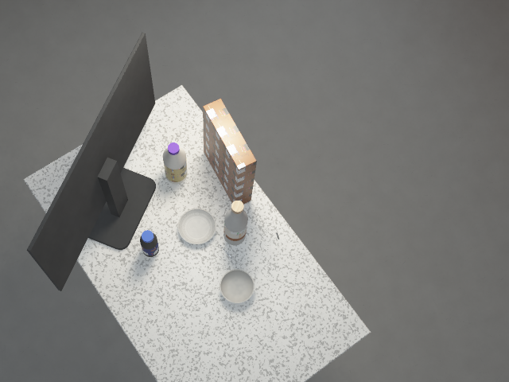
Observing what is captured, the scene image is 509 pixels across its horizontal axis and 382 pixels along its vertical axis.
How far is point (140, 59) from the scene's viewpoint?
1783 mm

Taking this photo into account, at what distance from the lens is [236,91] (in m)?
3.02

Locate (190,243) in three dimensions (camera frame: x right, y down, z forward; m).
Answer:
(-0.171, 0.139, 2.024)

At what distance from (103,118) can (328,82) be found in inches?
60.37

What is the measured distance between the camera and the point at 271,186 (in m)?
2.88

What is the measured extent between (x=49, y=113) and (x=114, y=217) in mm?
1049

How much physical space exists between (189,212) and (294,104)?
1.08m

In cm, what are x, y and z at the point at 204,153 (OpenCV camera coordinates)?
(-14.0, -10.7, 213.2)

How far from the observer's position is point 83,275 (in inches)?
106.83

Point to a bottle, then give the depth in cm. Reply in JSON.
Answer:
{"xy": [175, 164], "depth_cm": 198.1}

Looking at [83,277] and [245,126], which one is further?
[245,126]

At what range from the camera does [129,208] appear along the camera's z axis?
2.06 metres

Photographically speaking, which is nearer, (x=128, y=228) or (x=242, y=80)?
(x=128, y=228)

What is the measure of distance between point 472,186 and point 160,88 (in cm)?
127.8

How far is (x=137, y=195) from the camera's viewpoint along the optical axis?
2073 millimetres

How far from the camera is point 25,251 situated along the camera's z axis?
273.3 centimetres

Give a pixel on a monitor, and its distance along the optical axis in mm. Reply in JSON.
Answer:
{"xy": [101, 178], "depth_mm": 1799}

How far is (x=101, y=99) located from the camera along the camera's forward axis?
2.97 m

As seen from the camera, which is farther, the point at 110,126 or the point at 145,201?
the point at 145,201
